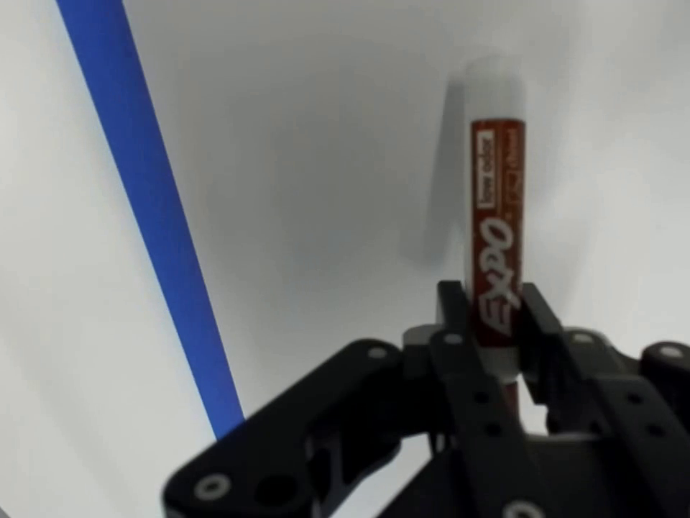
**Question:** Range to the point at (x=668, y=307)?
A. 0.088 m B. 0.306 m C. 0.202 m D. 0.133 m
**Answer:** C. 0.202 m

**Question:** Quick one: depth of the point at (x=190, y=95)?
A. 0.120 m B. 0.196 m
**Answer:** B. 0.196 m

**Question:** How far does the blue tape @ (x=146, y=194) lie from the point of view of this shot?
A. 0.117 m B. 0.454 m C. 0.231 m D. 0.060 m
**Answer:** C. 0.231 m

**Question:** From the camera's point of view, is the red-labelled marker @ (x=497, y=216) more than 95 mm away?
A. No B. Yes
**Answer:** B. Yes

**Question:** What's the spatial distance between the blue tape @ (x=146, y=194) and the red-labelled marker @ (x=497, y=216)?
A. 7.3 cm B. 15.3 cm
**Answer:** B. 15.3 cm

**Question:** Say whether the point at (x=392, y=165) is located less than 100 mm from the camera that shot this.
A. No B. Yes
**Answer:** A. No

